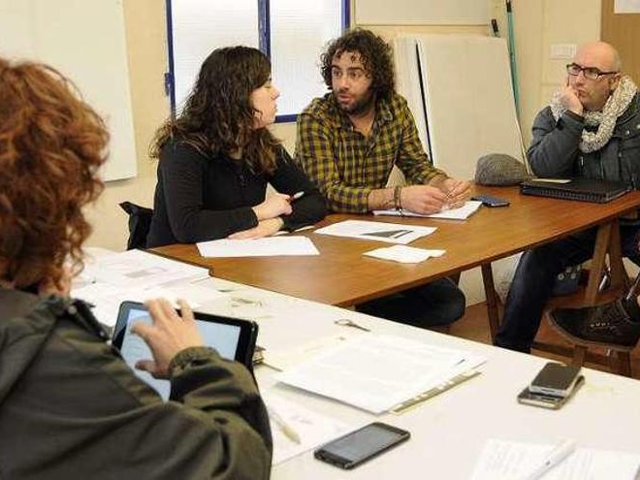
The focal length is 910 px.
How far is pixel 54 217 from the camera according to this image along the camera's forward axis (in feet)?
3.09

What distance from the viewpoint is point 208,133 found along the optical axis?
277 centimetres

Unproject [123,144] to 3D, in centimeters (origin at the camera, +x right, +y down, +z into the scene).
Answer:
(-82, -40, 381)

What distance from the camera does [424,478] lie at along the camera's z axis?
1246mm

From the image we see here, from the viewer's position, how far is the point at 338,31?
4.74 metres

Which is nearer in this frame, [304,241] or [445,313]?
[304,241]

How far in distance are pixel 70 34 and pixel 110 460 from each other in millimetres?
2932

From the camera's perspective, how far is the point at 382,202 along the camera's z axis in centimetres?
310

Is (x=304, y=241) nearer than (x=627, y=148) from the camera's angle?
Yes

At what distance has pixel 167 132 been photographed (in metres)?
2.78

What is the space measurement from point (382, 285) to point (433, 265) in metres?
0.25

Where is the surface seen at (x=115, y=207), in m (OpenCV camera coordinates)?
(-0.86, -0.14, 3.86)

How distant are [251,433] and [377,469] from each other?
0.26 m

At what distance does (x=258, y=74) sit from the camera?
2819 mm

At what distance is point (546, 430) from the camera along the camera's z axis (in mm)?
1380

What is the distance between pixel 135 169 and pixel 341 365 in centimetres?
245

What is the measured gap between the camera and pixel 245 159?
2839 mm

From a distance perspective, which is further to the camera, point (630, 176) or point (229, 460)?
point (630, 176)

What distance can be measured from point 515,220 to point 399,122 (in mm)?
678

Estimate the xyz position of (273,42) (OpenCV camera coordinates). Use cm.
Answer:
(-22, -96, 445)

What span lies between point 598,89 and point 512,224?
0.92 metres

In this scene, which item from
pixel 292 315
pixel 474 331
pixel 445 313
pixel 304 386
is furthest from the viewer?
pixel 474 331

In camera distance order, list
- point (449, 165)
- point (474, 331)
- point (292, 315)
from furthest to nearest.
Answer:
point (449, 165), point (474, 331), point (292, 315)
